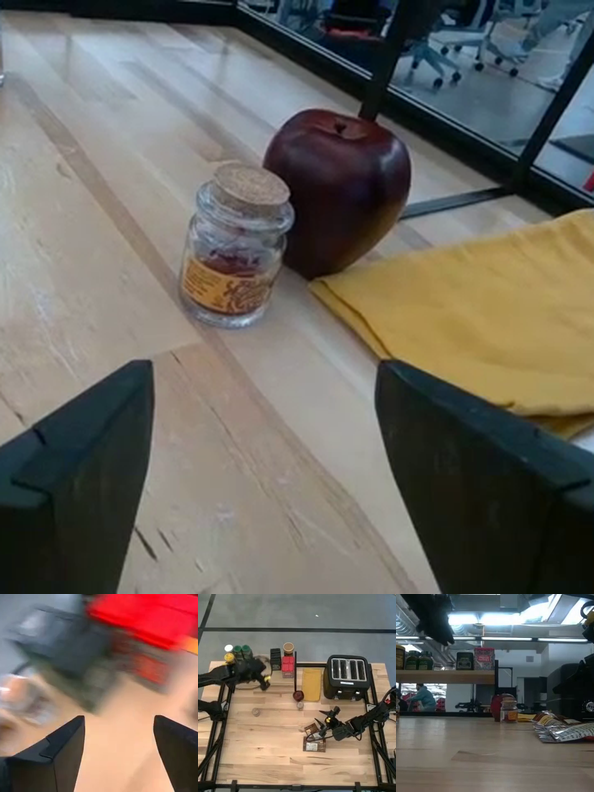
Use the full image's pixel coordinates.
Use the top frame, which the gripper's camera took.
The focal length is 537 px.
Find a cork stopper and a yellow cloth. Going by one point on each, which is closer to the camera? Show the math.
Cork stopper: at (251, 186), depth ~ 20.8 cm
Yellow cloth: at (536, 313), depth ~ 27.4 cm
Comparison: 20.8 < 27.4
Closer: cork stopper
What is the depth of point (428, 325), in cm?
24.9
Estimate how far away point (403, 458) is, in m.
0.10
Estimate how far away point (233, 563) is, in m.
0.15
